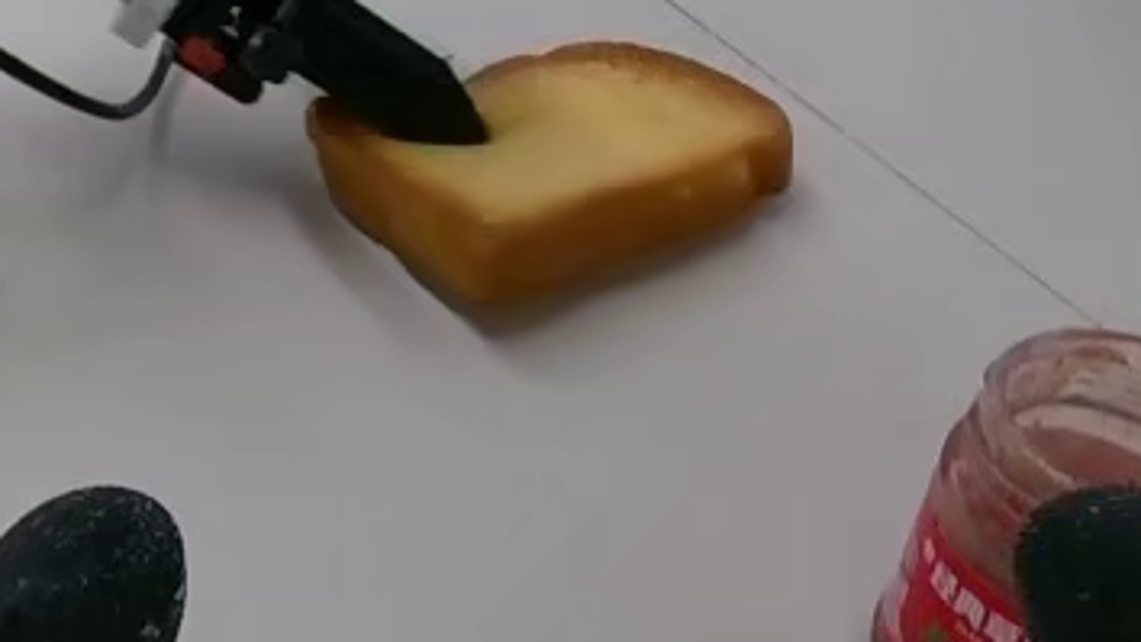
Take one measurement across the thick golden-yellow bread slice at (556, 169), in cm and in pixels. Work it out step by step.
True size ~ 14.3 cm
Opposite edges: (352, 216), (783, 119)
Apparent size = sqrt((783 - 352)**2 + (216 - 119)**2) = 442 px
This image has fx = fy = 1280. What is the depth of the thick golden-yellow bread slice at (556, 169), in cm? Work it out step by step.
Depth = focal length * true size / apparent size = 1280 * 14.3 / 442 = 41.4 cm
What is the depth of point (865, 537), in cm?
31.6
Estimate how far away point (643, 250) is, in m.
0.393
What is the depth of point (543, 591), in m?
0.296
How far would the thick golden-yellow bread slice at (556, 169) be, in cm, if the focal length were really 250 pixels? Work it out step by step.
Depth = focal length * true size / apparent size = 250 * 14.3 / 442 = 8.1 cm
